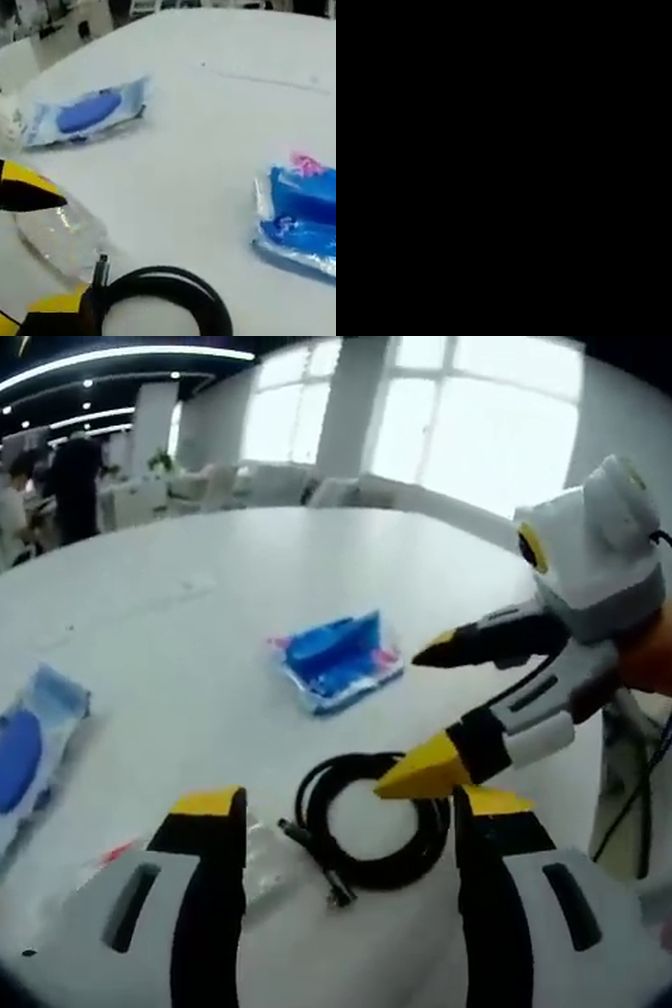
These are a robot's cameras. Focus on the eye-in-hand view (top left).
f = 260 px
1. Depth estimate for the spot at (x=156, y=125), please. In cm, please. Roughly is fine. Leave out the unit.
33
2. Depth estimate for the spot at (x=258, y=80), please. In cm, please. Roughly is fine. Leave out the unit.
37
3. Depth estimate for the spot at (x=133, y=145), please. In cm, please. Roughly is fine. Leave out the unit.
31
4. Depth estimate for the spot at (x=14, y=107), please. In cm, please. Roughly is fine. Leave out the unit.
35
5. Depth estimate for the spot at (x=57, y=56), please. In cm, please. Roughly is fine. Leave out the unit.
382
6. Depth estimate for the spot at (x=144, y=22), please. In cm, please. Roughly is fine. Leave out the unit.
86
